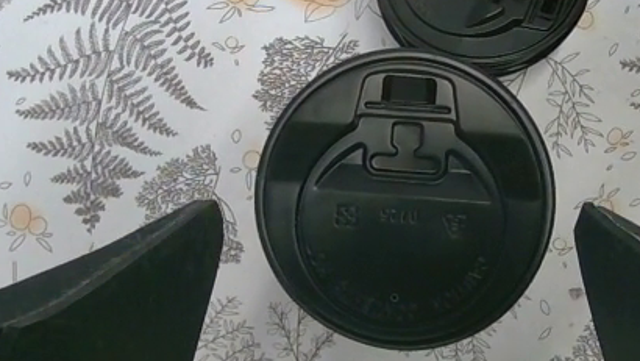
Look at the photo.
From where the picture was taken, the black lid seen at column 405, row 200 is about 17 centimeters away.
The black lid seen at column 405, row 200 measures 9 centimeters across.
